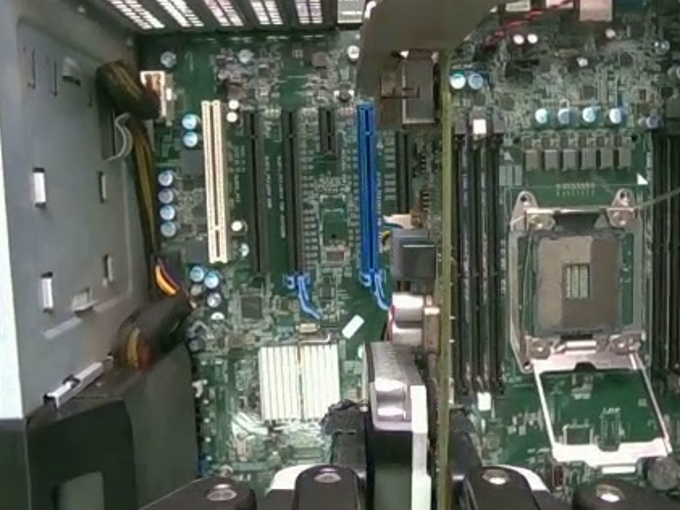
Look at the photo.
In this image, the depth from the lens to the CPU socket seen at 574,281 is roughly 35.3 centimeters.
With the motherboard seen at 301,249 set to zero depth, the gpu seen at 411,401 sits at -21.5 centimeters.
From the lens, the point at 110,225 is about 30.3 centimeters away.
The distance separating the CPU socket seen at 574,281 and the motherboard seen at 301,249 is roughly 15.4 centimeters.
